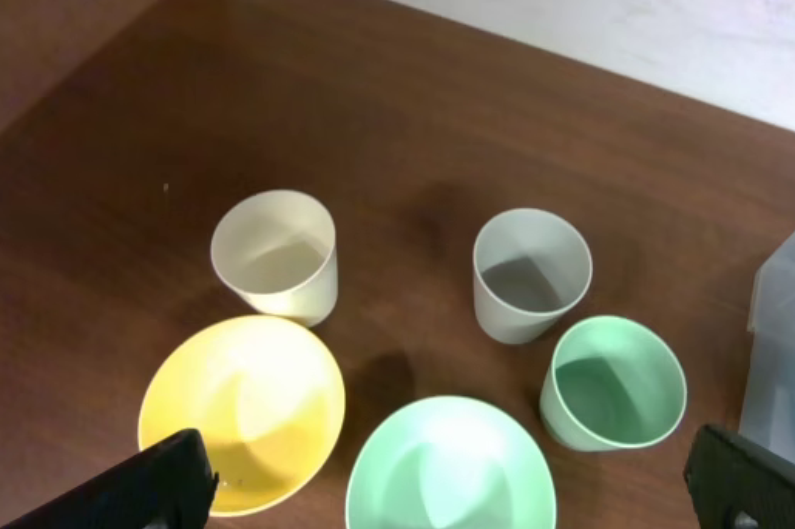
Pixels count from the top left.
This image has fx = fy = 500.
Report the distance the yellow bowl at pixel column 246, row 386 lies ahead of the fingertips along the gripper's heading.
~21.1 centimetres
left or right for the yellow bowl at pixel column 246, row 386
left
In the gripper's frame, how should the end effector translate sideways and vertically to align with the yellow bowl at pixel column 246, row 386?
left 14.6 centimetres / down 15.2 centimetres
